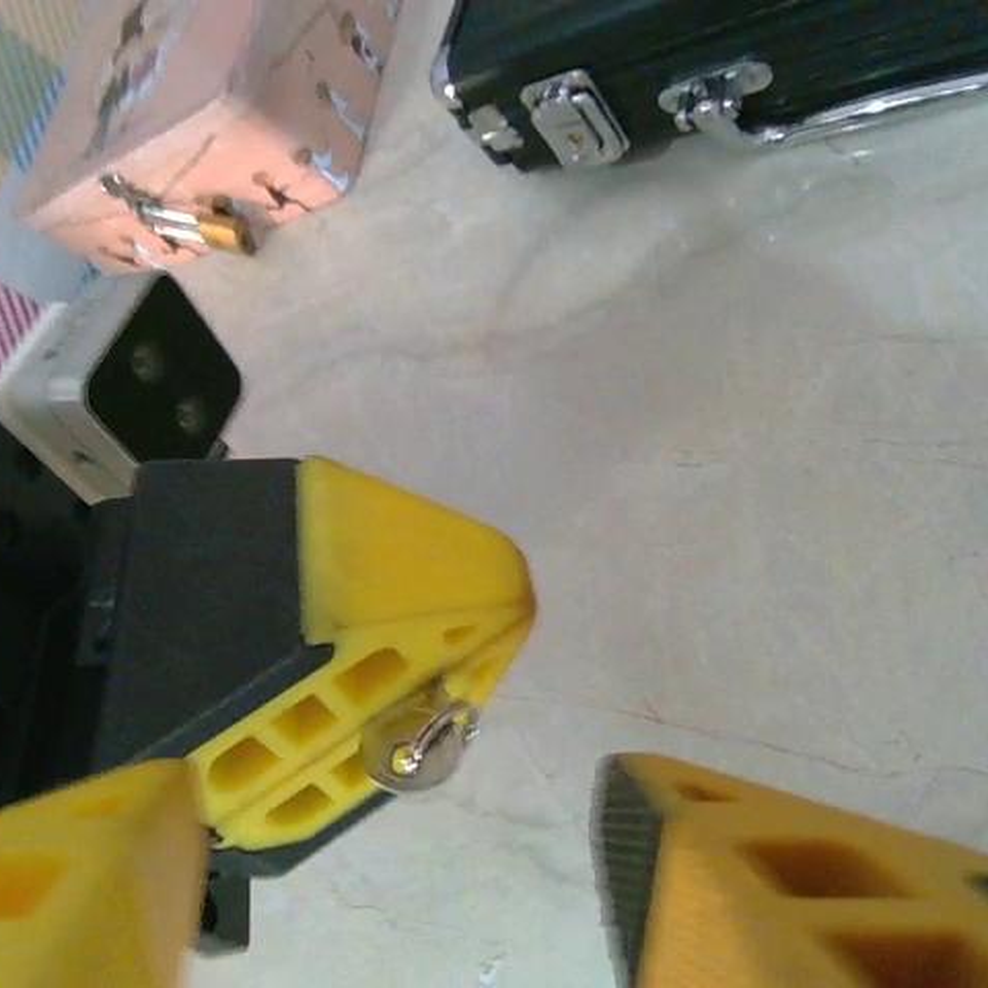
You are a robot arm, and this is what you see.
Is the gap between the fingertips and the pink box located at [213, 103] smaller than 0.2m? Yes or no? no
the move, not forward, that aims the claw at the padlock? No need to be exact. left: 0.12m, then up: 0.01m
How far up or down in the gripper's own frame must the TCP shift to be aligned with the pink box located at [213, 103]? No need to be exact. up: 0.07m
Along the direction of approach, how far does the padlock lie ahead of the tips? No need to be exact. 0.43m
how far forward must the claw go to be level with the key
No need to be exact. 0.03m
